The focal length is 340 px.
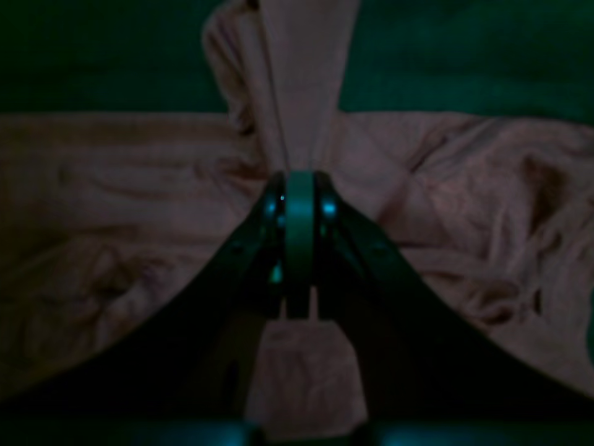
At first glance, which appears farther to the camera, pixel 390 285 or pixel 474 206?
pixel 474 206

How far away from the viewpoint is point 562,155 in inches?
7.22

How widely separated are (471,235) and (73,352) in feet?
0.818

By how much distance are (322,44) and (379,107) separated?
44 mm

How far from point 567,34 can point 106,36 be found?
0.241 metres

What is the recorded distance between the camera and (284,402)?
0.745 feet

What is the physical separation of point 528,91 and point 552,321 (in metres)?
0.133

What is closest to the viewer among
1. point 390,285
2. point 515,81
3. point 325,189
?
point 390,285

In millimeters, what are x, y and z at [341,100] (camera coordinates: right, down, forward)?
(24, -65, 179)

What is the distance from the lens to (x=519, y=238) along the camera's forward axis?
0.619 ft

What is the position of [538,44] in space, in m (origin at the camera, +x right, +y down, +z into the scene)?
(0.128, -0.094, 0.175)

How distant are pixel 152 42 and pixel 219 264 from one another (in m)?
0.157

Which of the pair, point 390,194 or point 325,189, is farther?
point 390,194

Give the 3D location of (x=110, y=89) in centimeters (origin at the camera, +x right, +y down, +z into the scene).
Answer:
(-9.9, -7.1, 18.3)

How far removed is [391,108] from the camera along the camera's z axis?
184 millimetres

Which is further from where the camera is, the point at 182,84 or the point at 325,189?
the point at 182,84

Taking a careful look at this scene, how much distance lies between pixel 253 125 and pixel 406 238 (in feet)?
0.345

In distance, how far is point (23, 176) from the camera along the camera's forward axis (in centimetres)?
19.3

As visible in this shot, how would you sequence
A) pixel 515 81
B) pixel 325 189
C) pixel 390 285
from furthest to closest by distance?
pixel 515 81, pixel 325 189, pixel 390 285

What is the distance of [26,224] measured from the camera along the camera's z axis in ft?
0.656

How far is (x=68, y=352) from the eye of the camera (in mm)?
213

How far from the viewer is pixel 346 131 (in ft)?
0.596

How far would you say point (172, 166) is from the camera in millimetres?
193
